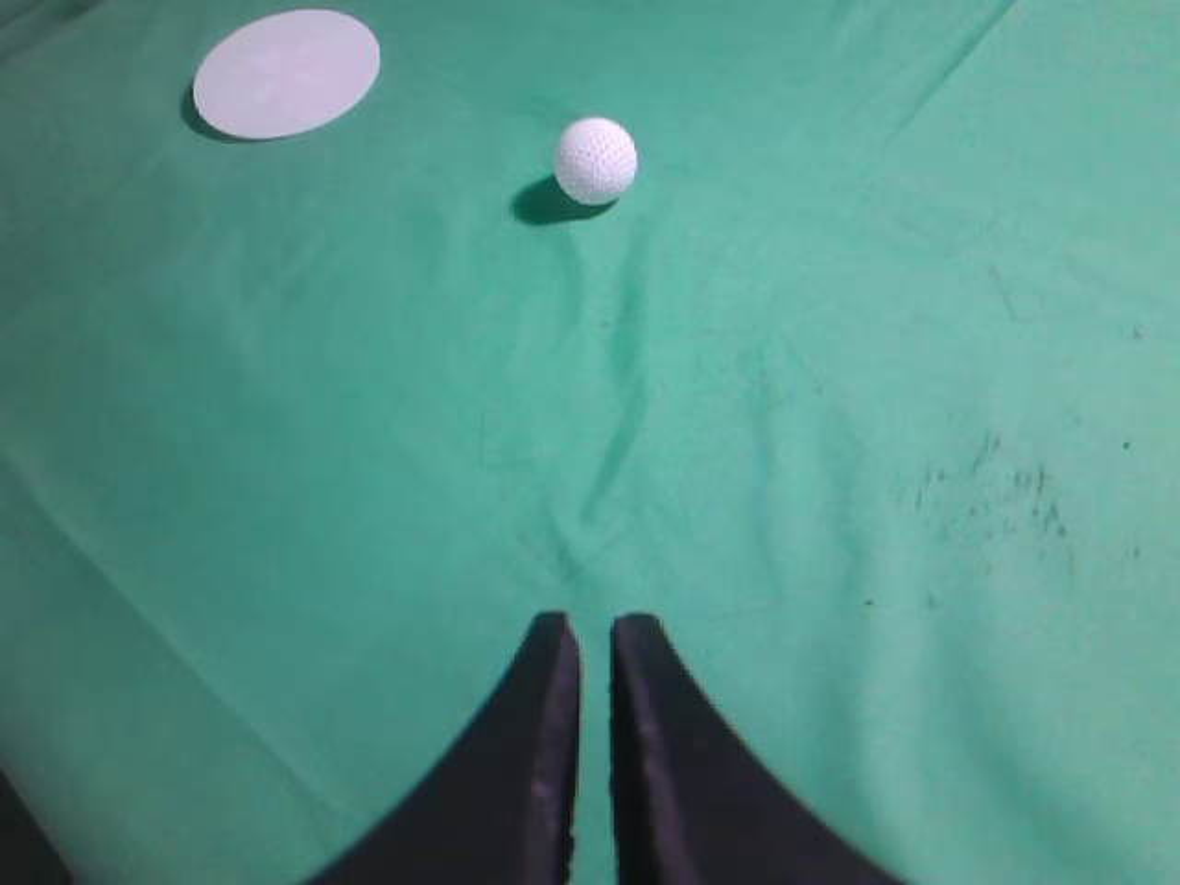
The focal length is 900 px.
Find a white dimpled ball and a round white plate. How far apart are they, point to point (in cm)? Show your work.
White dimpled ball: at (596, 152), depth ≈ 42.7 cm
Round white plate: at (284, 74), depth ≈ 57.8 cm
Gap across the image ≈ 21.7 cm
Depth gap = 57.8 - 42.7 = 15.1 cm
Distance = sqrt(gap across the image^2 + depth gap^2) = sqrt(21.7^2 + 15.1^2) = 26.4 cm
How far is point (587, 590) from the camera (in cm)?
32.7
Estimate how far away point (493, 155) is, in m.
0.498
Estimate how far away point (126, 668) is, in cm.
34.5
